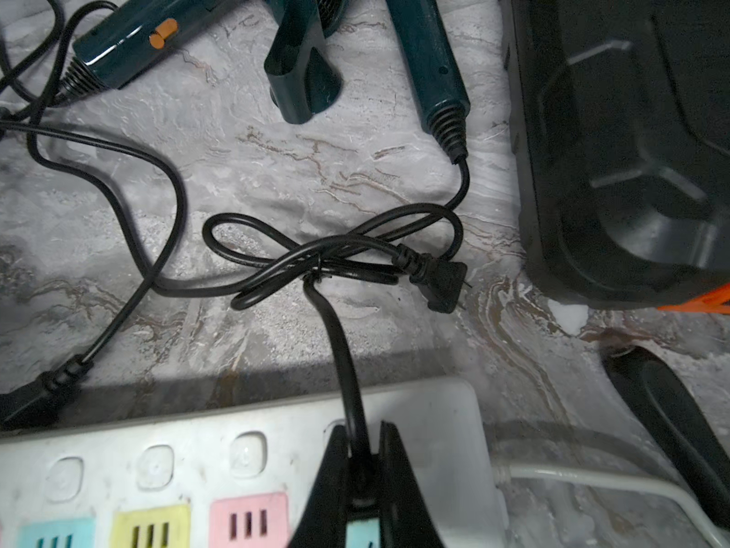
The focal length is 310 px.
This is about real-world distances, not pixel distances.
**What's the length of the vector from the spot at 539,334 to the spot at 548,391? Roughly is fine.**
0.03 metres

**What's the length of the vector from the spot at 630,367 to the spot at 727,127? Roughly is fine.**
0.10 metres

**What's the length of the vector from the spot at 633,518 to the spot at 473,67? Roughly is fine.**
0.26 metres

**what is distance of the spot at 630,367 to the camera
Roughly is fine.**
0.15 metres

